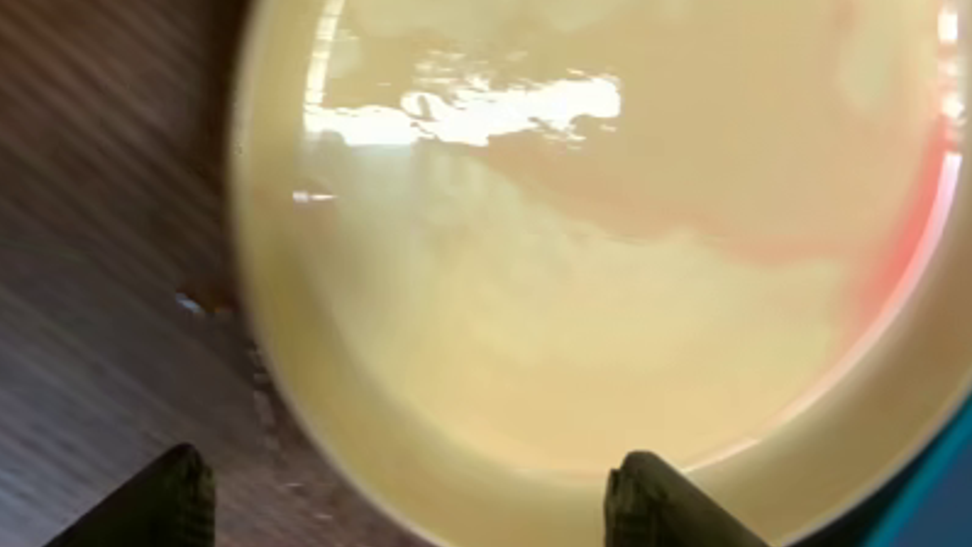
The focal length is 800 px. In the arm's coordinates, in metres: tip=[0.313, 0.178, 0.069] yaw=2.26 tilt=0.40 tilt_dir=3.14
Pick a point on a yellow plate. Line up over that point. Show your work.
Yellow plate: pixel (658, 135)
Where the gripper would land: (323, 326)
Error right in the image ≈ 0.079 m
Error up in the image ≈ 0.037 m
Image right, in the arm's axes = (cos(yaw), sin(yaw)) = (cos(2.26), sin(2.26)) = (-0.636, 0.772)
Image up, in the arm's axes = (-sin(yaw), cos(yaw)) = (-0.772, -0.636)
Move = error right · image right + error up · image up = 0.079 · (-0.636, 0.772) + 0.037 · (-0.772, -0.636) = (-0.079, 0.037) m
Target = tip + move = (0.313, 0.178) + (-0.079, 0.037) = (0.234, 0.215) m
Length of the move = √((-0.079)² + 0.037²) = 0.087 m
Lined up to begin with (within 0.02 m)? 0.087 ≥ 0.02, so no
